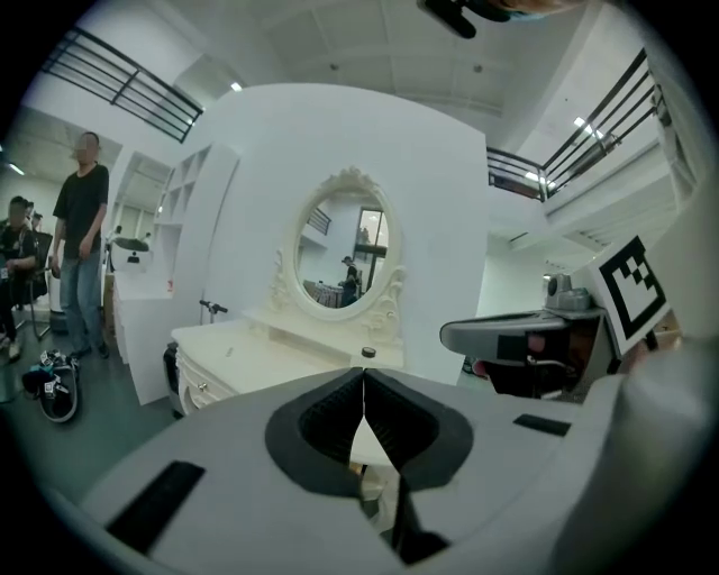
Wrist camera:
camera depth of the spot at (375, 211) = 73.2 cm
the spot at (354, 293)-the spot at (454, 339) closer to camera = the spot at (454, 339)
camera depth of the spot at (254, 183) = 93.0 cm
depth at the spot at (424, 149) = 69.2 cm
